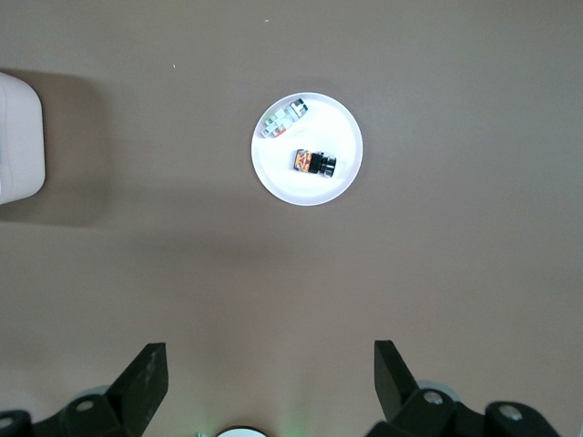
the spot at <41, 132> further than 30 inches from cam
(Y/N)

N

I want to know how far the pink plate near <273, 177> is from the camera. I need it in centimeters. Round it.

It's about 60 centimeters away.

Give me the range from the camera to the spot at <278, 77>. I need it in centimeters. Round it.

The camera is 58 centimeters from the spot at <278, 77>.

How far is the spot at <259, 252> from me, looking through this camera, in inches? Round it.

The camera is 25 inches from the spot at <259, 252>.

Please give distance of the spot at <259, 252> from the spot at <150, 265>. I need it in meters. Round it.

Straight line: 0.20 meters.

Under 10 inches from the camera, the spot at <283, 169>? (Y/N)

N

